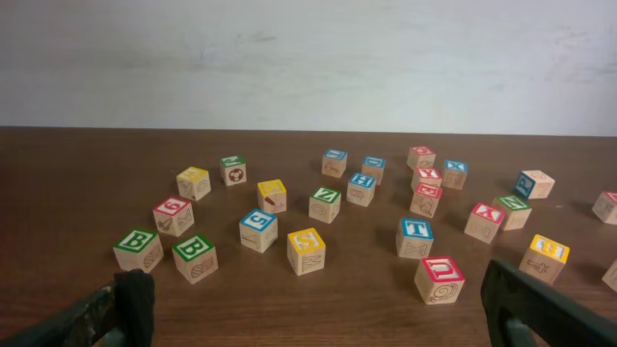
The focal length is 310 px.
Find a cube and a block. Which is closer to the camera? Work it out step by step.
Cube: pixel (545, 258), depth ≈ 30.7 cm
Block: pixel (440, 280), depth ≈ 27.5 cm
Depths: 27.5 < 30.7
Answer: block
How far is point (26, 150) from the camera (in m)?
0.516
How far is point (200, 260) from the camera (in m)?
0.292
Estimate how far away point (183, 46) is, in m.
0.538
